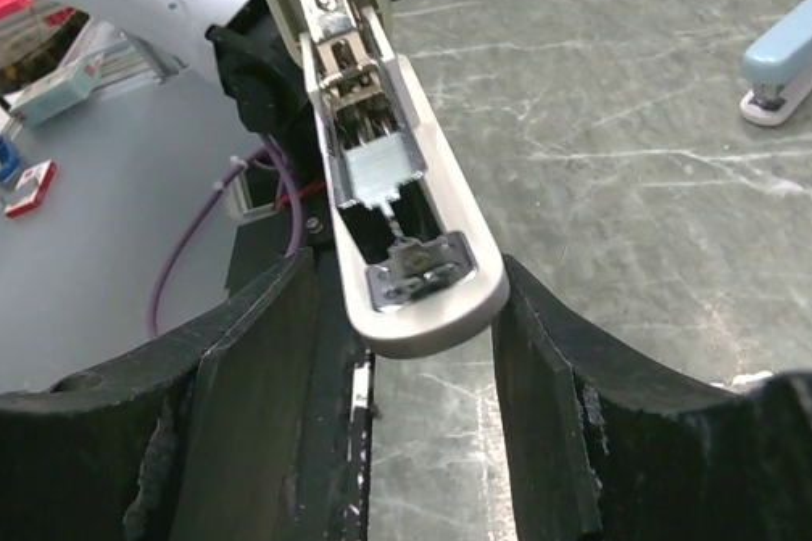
How big is the gap between the gripper tips and the light blue stapler? Answer: 33.5 centimeters
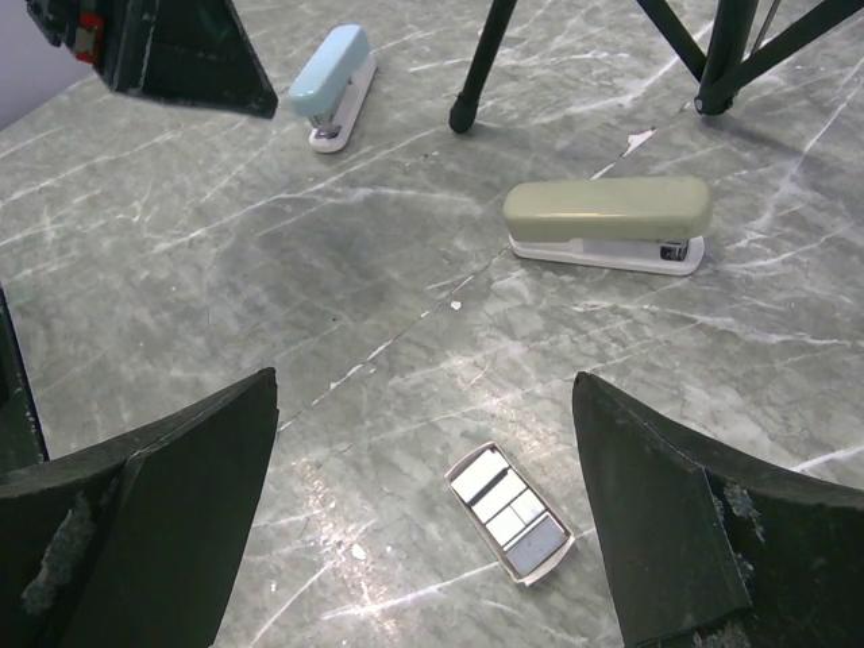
How big is the gap between the gripper tips and the light-blue stapler seen at [328, 93]? Answer: 29.6 centimeters
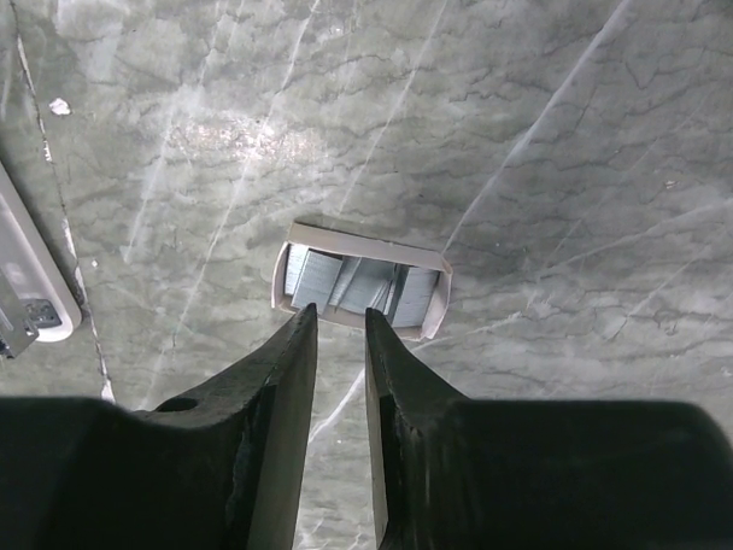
How big is the gap between the gripper tips and the small white cardboard box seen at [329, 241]? Answer: 3.2 centimeters
